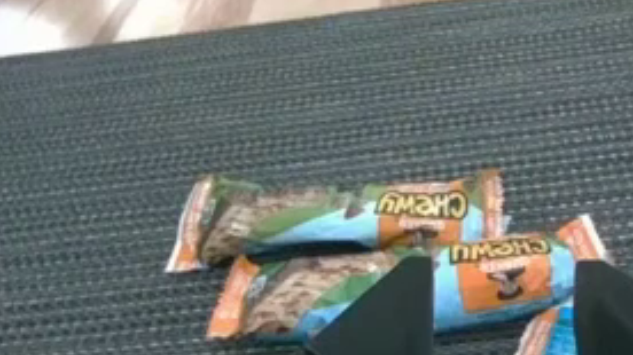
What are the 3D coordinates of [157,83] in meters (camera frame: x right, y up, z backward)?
(-0.090, 0.055, -0.455)

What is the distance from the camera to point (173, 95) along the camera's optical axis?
44.0 centimetres

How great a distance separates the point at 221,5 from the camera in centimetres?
53.6

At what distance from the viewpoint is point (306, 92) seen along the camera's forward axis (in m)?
0.410

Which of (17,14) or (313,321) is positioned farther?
(17,14)

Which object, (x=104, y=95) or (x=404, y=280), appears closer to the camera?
(x=404, y=280)

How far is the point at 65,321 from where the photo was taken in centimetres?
30.5

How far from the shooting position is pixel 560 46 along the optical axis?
0.391 metres

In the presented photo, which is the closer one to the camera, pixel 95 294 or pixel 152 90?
pixel 95 294

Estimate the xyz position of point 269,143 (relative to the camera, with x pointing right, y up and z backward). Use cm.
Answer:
(-2.1, 1.7, -37.7)

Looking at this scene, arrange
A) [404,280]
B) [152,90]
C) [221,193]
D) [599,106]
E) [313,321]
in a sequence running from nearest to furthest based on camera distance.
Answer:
[404,280], [313,321], [221,193], [599,106], [152,90]

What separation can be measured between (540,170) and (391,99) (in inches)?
3.90

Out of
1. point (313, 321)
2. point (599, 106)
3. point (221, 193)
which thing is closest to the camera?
point (313, 321)

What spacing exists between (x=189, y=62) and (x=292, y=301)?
0.821 feet

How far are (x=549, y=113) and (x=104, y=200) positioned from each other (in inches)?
8.36

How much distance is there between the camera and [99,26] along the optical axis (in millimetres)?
547

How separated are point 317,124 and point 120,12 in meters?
0.246

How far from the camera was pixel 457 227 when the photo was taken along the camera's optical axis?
270 mm

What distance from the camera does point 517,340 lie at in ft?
0.797

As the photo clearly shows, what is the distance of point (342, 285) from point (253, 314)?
0.031m

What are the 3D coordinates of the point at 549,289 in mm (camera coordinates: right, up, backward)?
(75, -36, -234)

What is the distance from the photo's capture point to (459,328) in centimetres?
25.2

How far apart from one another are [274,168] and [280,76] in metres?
0.089
